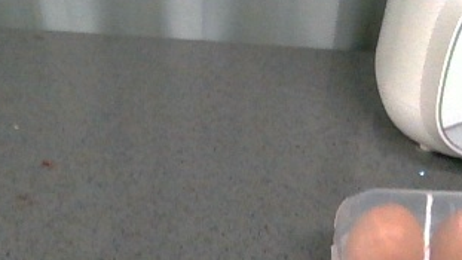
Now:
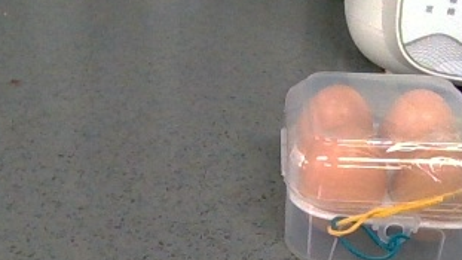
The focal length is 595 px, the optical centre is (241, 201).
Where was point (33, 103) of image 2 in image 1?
[67, 191]
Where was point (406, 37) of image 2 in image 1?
[445, 122]
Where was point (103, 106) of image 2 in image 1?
[138, 194]
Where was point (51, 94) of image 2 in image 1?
[84, 179]
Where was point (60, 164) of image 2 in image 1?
out of view
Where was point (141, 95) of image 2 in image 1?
[176, 180]
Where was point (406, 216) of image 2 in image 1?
out of view
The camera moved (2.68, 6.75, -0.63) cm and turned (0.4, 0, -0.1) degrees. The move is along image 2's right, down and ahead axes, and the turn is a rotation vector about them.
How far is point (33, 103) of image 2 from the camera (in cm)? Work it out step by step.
In image 1: (67, 191)
Lens distortion: small
Without the rotation = (67, 191) rotated by (-0.4, 0, 0.1) degrees = (67, 195)
Shift in y = 195 - 103 = 92 px
Pixels from centre = 195 - 201 = -6 px
Depth = (focal length * move down - pixels from centre * move ahead) / shift = (595 * 6.75 - (-6) * (-0.63)) / 92 = (4016.25 - 3.78) / 92 = 4012.47 / 92 = 43.6 cm
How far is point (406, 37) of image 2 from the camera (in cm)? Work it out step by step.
In image 1: (445, 122)
Lens distortion: small
Without the rotation = (445, 122) rotated by (-0.4, 0, 0.1) degrees = (445, 127)
Shift in y = 127 - 37 = 90 px
Pixels from centre = 127 - 201 = -74 px
Depth = (focal length * move down - pixels from centre * move ahead) / shift = (595 * 6.75 - (-74) * (-0.63)) / 90 = (4016.25 - 46.62) / 90 = 3969.63 / 90 = 44.1 cm
